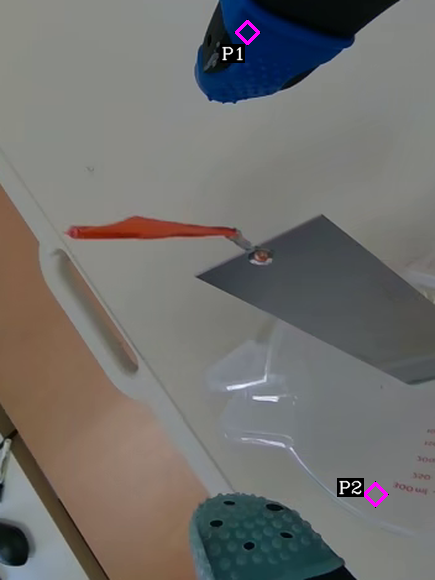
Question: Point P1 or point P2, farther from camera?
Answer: Point P2

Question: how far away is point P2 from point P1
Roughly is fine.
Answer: Approximately 17 cm

